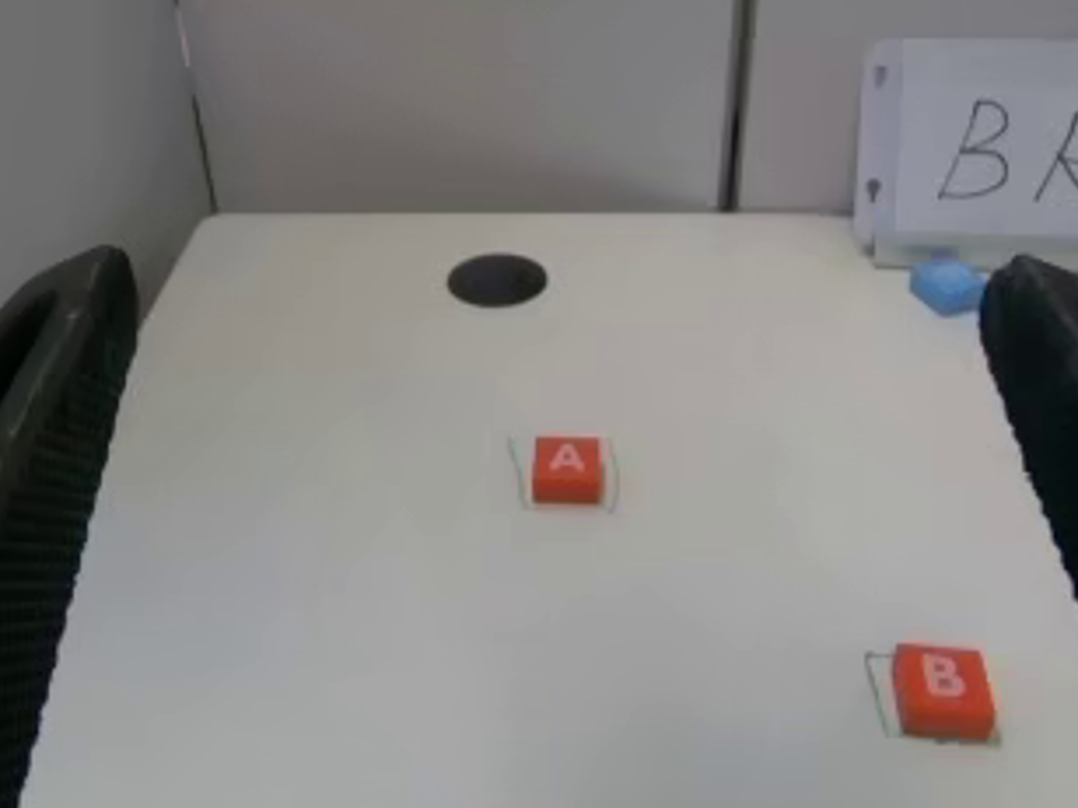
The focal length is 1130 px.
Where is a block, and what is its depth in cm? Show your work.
Position in the image: (946, 704)
Opposite edges: (897, 692), (988, 692)
Size in pixels = 988 − 897 = 91 px
Actual size ≈ 3.2 cm
Distance = focal length × actual size / size in pixels = 1130 × 3.2 / 91 = 39.7 cm
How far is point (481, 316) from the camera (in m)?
0.638
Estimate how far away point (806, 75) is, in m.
0.669
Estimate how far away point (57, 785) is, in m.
0.402
